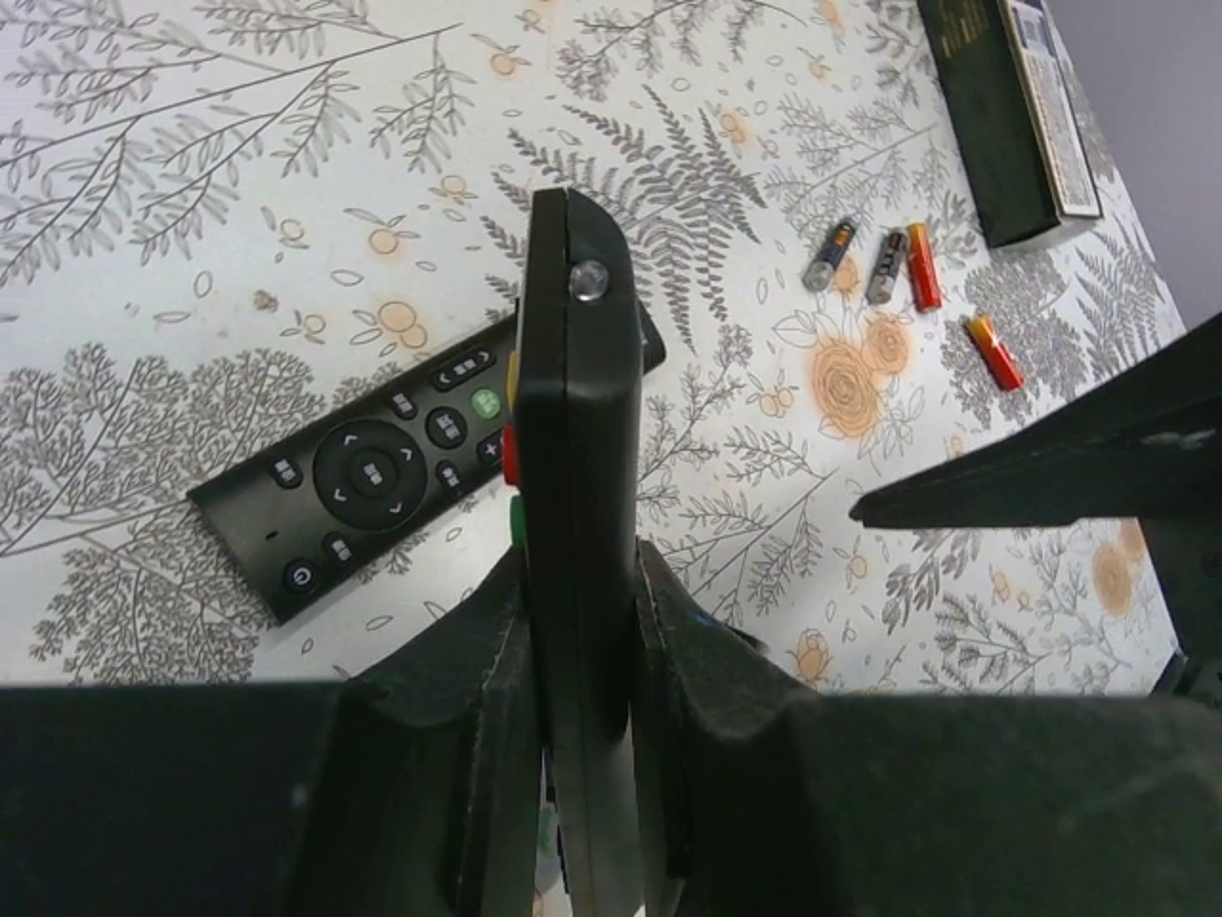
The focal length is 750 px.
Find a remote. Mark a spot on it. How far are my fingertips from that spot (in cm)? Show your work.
Where the fingertips would meet: at (589, 556), depth ≈ 14.9 cm
Remote: at (329, 497), depth ≈ 19.0 cm
Ahead = object depth - fingertip depth = 19.0 - 14.9 = 4.1 cm
Right of the fingertips ≈ -6.6 cm
Down from the fingertips ≈ -1.0 cm
Distance = √(ahead² + right² + down²) = √(4.1² + (-6.6)² + (-1.0)²) = 7.8 cm
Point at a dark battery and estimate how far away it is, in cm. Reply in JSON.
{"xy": [816, 277], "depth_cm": 31.7}
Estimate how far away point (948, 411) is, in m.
0.360
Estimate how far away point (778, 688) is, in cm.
7.7
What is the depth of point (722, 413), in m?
0.284
